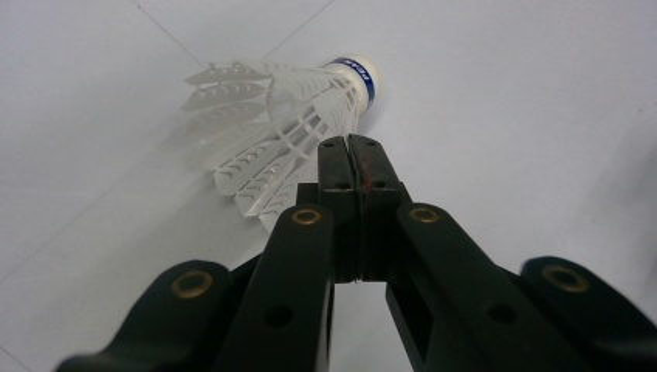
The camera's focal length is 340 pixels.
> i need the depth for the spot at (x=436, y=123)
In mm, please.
174 millimetres
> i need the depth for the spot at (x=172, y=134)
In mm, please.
139 millimetres
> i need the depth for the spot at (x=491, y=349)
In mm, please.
47 millimetres
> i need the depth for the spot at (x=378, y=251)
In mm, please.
90 millimetres
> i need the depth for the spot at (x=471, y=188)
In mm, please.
170 millimetres
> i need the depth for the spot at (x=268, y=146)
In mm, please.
122 millimetres
